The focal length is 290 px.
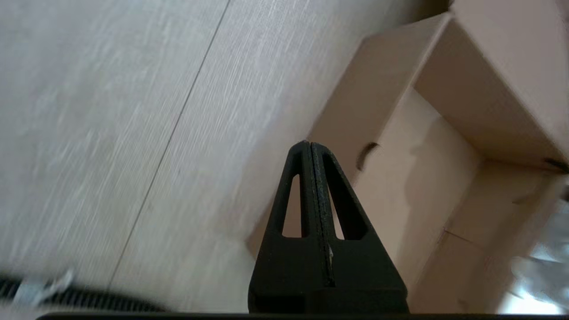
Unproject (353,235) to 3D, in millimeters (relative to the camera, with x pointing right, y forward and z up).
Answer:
(22, 91, -23)

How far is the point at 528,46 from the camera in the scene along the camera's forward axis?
33.9cm

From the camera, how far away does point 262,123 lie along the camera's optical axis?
336 mm

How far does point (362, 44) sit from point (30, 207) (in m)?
0.393

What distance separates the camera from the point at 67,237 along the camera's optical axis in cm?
28.1

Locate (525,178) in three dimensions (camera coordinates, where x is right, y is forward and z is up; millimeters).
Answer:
(353, 417, -24)

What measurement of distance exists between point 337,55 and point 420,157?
0.203 m

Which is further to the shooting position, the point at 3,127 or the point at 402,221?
the point at 402,221

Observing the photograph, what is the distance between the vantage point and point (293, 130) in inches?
13.92

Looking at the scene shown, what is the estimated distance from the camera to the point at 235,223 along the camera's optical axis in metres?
0.348

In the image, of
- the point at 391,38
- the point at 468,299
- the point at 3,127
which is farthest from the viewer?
the point at 468,299

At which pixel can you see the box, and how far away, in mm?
[422, 178], 443 mm

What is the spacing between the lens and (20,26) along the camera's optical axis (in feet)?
0.770

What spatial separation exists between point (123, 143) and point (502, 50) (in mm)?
404

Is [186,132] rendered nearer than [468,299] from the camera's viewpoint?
Yes

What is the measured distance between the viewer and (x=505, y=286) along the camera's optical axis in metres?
0.387

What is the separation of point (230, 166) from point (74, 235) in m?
0.169

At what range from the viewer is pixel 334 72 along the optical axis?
35.9 cm
